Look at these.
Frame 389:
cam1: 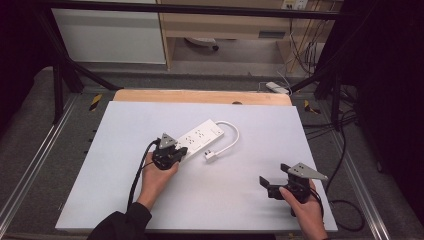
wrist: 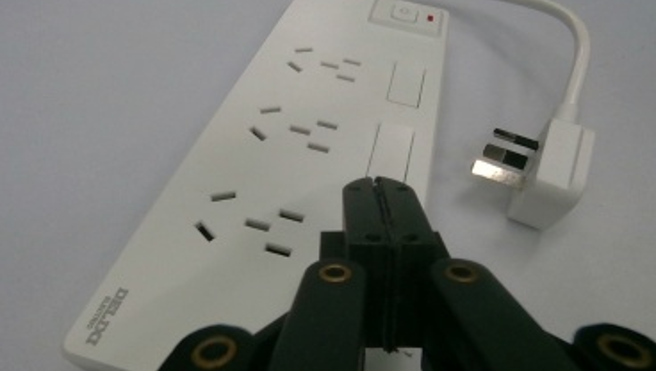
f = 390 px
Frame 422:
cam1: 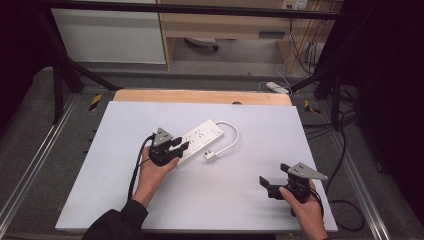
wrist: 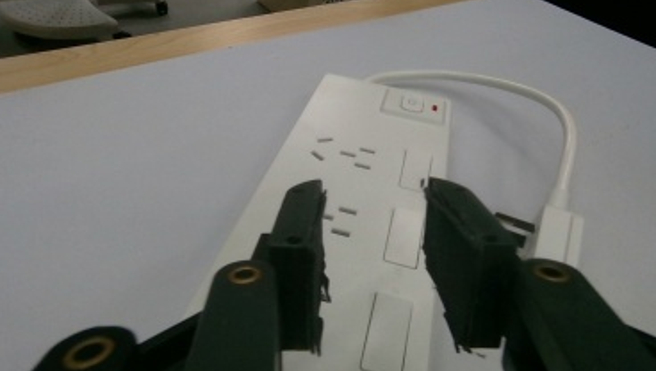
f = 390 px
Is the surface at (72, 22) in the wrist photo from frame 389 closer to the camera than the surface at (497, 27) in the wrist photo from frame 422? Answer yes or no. Yes.
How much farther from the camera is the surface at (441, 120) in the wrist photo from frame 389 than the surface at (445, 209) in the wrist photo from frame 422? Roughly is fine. 107 millimeters.
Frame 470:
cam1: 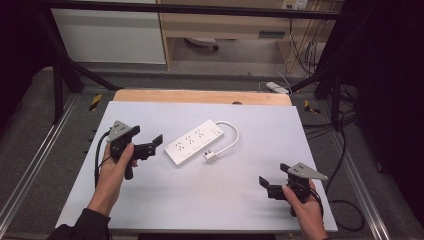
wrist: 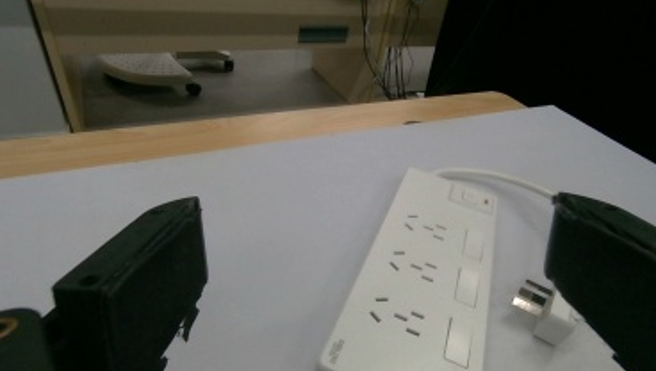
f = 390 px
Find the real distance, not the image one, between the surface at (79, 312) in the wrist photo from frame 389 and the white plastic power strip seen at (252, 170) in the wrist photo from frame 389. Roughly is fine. 71 millimeters.
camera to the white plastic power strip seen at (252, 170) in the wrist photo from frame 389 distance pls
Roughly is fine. 133 millimeters.
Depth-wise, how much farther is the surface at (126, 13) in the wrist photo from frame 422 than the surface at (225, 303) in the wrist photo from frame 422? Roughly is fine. 1619 millimeters.
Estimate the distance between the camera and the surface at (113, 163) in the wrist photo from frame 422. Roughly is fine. 216 millimeters.
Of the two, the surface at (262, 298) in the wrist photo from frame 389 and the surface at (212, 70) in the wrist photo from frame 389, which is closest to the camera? The surface at (262, 298) in the wrist photo from frame 389.
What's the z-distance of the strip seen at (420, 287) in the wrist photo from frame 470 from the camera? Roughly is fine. 249 millimeters.
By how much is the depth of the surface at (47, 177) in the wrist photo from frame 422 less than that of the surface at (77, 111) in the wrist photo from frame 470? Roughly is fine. 1090 millimeters.
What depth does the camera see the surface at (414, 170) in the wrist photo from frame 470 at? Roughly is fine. 355 millimeters.
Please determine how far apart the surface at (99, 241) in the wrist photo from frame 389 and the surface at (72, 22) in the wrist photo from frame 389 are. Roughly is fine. 151 millimeters.
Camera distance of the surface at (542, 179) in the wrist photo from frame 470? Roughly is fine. 422 millimeters.
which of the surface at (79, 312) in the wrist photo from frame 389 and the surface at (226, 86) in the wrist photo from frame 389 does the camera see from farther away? The surface at (226, 86) in the wrist photo from frame 389.
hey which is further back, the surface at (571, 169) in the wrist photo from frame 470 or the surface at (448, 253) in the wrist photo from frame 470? The surface at (571, 169) in the wrist photo from frame 470.
